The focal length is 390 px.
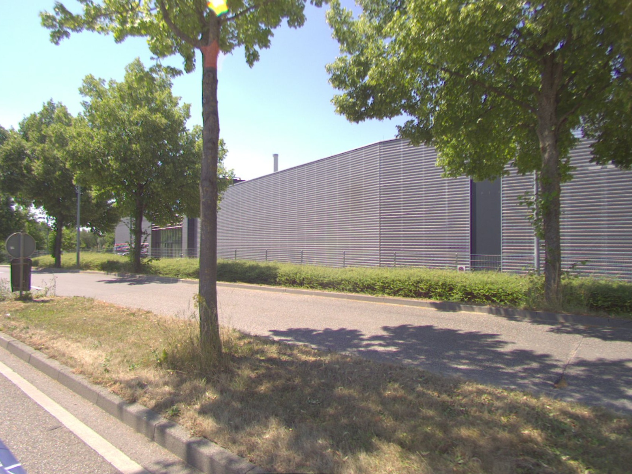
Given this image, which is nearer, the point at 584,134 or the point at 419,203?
the point at 584,134

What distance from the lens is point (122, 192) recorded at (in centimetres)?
1938

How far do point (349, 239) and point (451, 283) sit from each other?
12.7m

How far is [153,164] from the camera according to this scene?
17.4 m

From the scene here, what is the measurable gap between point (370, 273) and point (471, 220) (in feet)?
26.0

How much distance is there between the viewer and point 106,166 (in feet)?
55.3

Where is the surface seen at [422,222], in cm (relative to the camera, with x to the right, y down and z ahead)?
(567, -74, 2157)

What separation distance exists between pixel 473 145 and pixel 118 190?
15.7m

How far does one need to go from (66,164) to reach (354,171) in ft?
52.2

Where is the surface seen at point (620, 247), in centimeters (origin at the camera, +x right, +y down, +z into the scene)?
(1215, 40, 1648)

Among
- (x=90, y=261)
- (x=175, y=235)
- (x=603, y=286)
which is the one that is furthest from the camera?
(x=175, y=235)

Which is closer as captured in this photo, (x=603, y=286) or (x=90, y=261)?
(x=603, y=286)

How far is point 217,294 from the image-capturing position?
37.2 feet

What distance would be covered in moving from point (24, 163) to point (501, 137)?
23.6 metres

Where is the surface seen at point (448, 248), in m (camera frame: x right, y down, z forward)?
(6.79, 0.58, 20.69)

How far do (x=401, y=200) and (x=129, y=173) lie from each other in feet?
46.2

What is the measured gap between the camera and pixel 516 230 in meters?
18.9

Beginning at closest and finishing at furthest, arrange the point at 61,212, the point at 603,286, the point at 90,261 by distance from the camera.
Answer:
the point at 603,286, the point at 61,212, the point at 90,261

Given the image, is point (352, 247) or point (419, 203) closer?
point (419, 203)

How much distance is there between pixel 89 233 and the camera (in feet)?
89.0

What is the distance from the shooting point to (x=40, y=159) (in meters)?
21.6

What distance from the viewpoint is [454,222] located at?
20.6 meters

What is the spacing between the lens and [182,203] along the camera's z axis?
19.1 meters
